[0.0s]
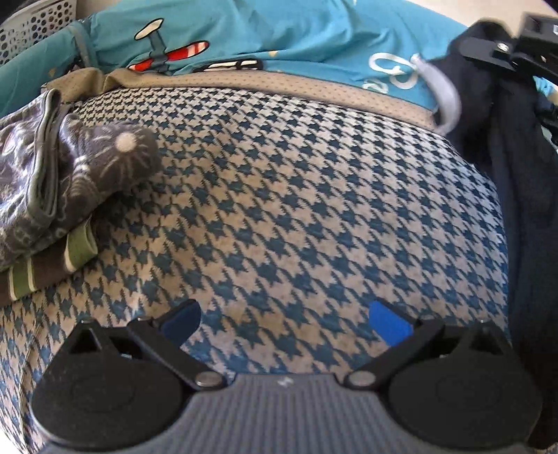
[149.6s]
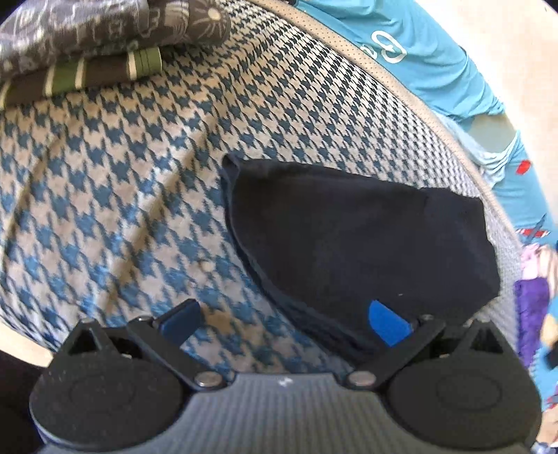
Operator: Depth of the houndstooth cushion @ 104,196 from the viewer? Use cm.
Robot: approximately 12.9 centimetres
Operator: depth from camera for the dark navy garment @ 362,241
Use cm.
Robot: approximately 22.1 centimetres
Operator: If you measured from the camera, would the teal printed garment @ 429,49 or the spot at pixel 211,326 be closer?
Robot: the spot at pixel 211,326
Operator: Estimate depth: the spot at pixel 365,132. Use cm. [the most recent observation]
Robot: approximately 29.3 centimetres
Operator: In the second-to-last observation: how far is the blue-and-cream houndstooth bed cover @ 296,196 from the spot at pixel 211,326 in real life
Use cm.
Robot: approximately 12.3 centimetres
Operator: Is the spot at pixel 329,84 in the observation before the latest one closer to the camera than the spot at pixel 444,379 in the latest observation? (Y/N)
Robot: N
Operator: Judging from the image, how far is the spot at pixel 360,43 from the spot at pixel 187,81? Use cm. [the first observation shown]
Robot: approximately 25.0 centimetres
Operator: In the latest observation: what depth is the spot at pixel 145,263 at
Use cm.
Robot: approximately 13.2 centimetres
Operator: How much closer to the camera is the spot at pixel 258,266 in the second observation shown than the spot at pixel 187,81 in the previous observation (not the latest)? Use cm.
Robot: 14.4 centimetres
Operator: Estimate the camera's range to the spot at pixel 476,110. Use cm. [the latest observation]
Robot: approximately 37.4 centimetres
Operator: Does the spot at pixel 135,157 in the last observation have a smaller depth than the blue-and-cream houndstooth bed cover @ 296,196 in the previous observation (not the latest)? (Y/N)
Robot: Y
